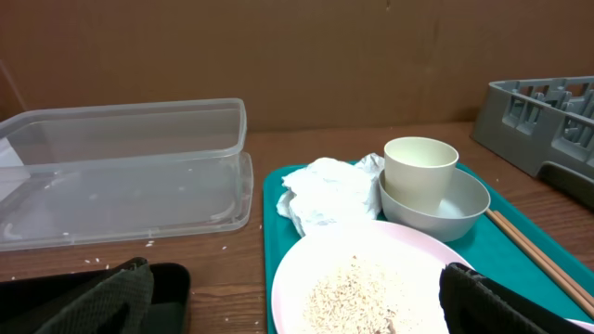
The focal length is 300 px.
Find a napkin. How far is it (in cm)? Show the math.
Location: (330, 196)
Opposite edges: (276, 205), (377, 181)
Span in the image = sqrt((377 - 276)**2 + (205 - 181)**2) = 104 px
True span ~ 13.0 cm
Distance = focal length * true span / span in the image = 300 * 13.0 / 104 = 37.5 cm
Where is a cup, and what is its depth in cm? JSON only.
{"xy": [421, 158], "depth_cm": 35.5}
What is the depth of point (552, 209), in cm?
39.0
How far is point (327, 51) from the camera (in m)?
0.553
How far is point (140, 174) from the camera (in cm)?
31.3
